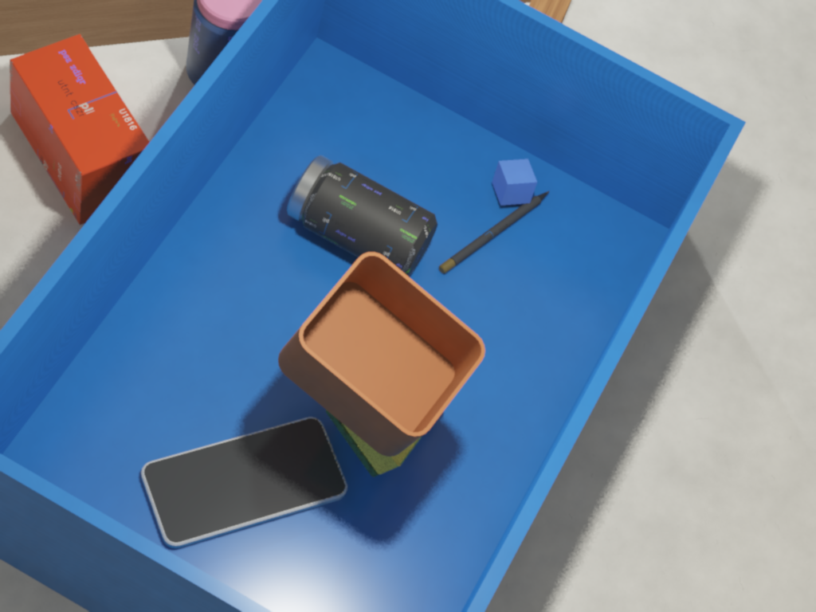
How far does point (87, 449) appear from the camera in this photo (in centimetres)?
139.9

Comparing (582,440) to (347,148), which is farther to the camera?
(347,148)

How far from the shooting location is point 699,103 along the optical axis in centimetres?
147.9

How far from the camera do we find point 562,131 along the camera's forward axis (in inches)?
62.35

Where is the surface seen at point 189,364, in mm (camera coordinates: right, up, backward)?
(-183, -49, -1454)

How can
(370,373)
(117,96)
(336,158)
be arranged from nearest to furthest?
(370,373), (117,96), (336,158)

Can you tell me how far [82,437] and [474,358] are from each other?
0.326m

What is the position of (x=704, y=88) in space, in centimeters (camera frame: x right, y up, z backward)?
(29.2, 21.5, -171.2)

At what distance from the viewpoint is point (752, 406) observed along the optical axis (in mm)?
1540

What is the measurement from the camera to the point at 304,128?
159.5 cm

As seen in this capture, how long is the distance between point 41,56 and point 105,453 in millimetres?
351

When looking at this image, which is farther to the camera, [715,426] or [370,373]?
[715,426]

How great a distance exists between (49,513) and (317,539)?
258mm

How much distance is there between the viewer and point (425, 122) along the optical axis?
1.624m

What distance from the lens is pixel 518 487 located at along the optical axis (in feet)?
4.770

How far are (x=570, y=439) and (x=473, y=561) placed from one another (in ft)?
0.572

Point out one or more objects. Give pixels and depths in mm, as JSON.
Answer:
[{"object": "phone", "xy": [243, 481], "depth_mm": 1401}, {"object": "pen", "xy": [491, 233], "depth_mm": 1565}]

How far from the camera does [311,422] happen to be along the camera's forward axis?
4.721ft
